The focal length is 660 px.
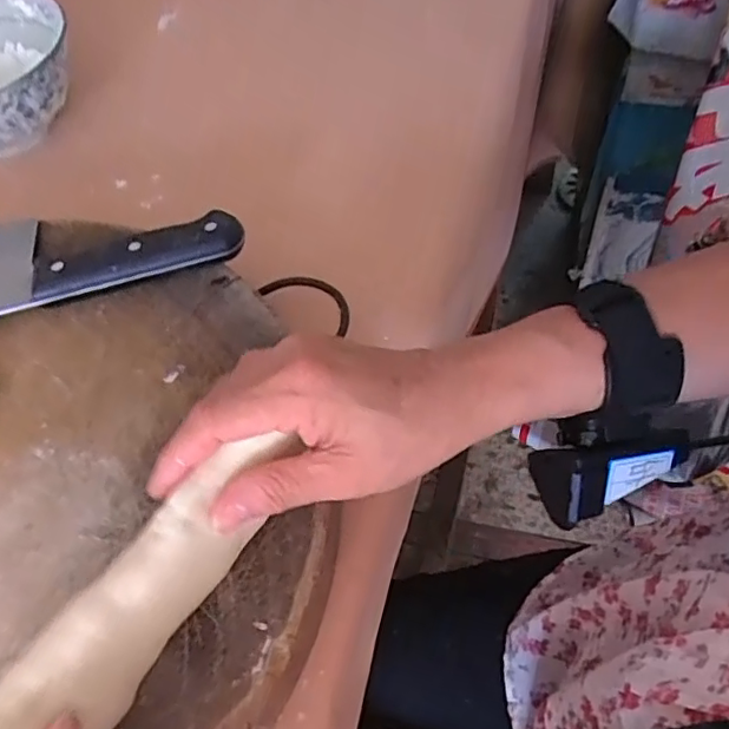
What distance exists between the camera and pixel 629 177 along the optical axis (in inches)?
35.91

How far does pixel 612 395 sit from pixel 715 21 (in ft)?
2.08

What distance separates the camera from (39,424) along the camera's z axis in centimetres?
32.5

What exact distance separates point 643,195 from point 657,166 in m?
0.05

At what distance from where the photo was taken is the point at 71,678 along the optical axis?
0.21 metres

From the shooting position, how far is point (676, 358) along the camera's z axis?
0.28 metres

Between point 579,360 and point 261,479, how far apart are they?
14.3 cm

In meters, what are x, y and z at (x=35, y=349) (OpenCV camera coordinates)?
(-0.173, -0.005, 0.355)

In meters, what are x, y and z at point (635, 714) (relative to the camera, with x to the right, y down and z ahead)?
(0.116, 0.150, 0.263)

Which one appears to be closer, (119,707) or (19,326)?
(119,707)

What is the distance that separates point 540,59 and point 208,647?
56.8 cm

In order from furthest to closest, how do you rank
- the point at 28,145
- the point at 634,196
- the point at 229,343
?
the point at 634,196, the point at 28,145, the point at 229,343

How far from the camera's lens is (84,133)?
523 millimetres

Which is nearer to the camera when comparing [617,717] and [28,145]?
[617,717]

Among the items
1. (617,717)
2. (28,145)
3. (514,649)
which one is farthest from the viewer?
(28,145)

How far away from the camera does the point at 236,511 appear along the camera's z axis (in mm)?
249

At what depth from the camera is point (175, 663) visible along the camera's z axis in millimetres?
249

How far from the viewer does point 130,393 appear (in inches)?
13.00

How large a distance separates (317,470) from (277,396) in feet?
0.11

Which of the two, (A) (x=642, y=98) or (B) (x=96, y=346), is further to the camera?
(A) (x=642, y=98)

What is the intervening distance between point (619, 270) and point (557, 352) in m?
0.84

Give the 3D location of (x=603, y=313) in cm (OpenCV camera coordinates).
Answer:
(10.3, -2.0, 28.5)

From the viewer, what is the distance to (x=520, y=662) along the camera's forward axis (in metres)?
0.41
